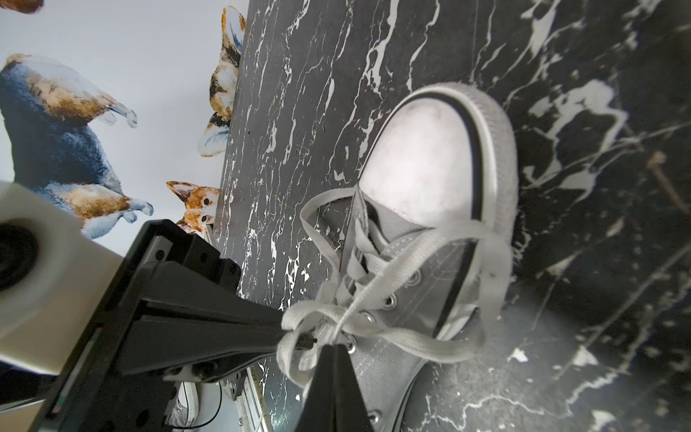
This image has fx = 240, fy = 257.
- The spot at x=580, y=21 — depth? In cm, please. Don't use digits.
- ten centimetres
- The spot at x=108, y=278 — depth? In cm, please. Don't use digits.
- twelve centimetres
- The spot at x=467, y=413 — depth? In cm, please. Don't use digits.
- thirteen centimetres
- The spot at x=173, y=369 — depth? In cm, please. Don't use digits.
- twelve centimetres
